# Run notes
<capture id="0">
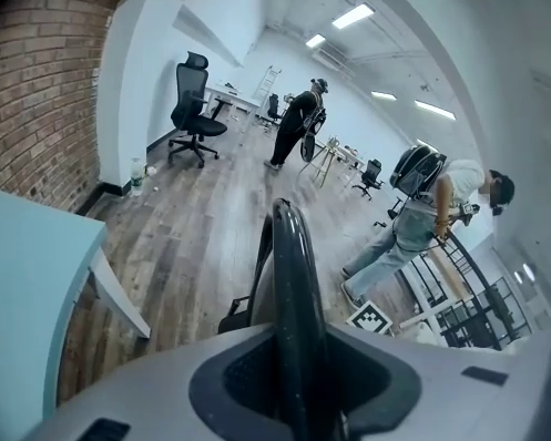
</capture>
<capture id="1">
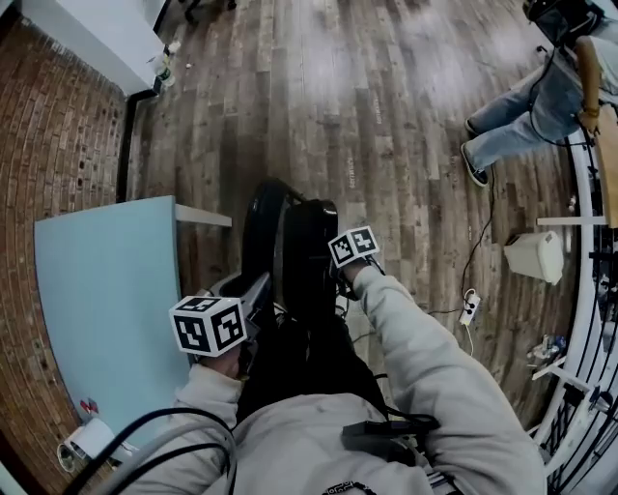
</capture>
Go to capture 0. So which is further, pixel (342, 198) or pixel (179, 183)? Pixel (342, 198).
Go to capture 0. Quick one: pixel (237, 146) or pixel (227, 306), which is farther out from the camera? Pixel (237, 146).
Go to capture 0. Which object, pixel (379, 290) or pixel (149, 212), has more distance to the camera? Pixel (379, 290).
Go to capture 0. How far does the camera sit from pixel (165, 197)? 1.35 m.
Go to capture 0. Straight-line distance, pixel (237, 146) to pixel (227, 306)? 2.67 m.
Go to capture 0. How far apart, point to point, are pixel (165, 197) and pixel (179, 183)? 0.26 m.
